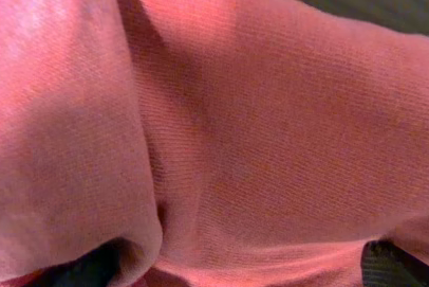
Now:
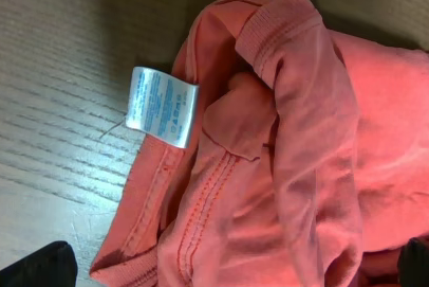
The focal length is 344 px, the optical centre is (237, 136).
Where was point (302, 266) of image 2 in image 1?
out of view
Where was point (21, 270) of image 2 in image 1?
on the gripper
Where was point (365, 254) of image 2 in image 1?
out of view
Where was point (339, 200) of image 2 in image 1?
out of view
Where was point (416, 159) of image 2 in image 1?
out of view
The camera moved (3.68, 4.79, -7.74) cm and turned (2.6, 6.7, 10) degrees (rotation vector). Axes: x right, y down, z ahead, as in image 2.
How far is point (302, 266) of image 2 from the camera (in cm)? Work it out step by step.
Match in image 1: out of view, so can't triangulate
Depth by eye ≈ 17.4 cm
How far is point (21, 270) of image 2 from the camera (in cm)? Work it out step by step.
Match in image 1: it moves with the camera, so can't triangulate
Depth by eye ≈ 7.2 cm
